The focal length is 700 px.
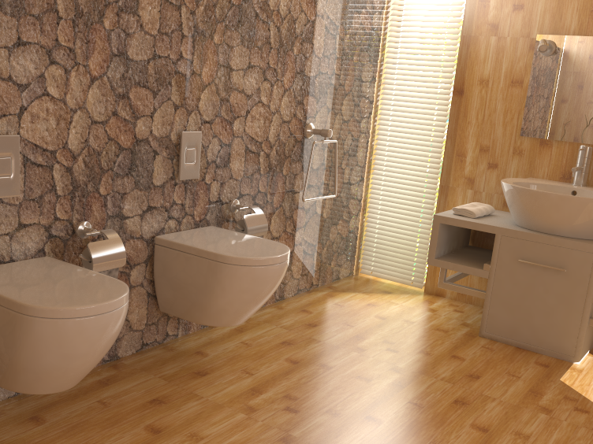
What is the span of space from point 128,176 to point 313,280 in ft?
5.28

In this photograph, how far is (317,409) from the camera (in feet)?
8.44

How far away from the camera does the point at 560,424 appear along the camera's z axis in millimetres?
2650

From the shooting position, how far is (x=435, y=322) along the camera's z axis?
370cm

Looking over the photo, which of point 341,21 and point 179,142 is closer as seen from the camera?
point 179,142

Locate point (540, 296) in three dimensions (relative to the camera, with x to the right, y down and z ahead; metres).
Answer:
(1.16, 0.35, 3.35)

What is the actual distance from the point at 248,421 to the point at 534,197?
5.73 feet

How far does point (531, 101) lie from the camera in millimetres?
3756

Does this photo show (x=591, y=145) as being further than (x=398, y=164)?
No

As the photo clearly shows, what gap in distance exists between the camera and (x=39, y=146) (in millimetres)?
2307

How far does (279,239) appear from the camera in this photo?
3.62 metres

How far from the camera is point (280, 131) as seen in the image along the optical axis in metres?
3.45

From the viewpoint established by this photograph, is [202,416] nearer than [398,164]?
Yes

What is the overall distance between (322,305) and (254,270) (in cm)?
120

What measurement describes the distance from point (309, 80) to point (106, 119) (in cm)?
134

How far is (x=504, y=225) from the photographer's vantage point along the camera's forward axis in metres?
3.47

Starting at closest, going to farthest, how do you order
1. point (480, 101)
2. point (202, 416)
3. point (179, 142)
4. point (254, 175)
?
point (202, 416), point (179, 142), point (254, 175), point (480, 101)

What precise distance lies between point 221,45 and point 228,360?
134cm

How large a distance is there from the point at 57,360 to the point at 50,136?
0.79 metres

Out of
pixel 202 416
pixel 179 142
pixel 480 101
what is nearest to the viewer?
pixel 202 416

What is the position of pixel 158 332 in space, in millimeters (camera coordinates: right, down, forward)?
(-592, 476, 2972)

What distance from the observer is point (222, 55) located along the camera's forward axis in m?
2.99

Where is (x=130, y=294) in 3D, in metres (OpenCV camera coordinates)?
(-0.67, 0.29, 2.79)
